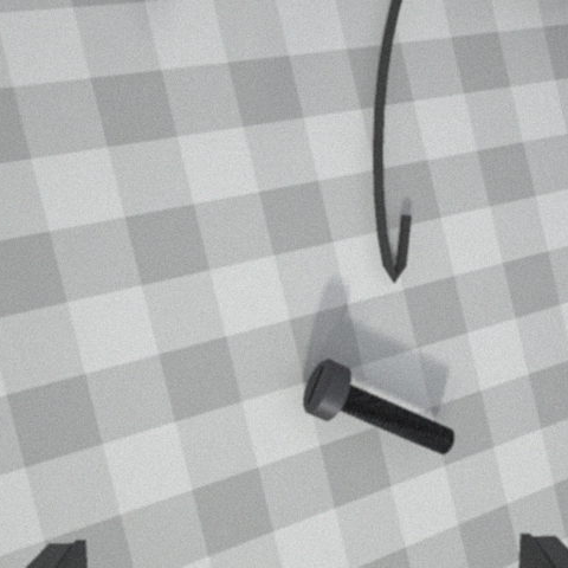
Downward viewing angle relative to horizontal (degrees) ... 73
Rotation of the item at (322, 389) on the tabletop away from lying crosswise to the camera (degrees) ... 24
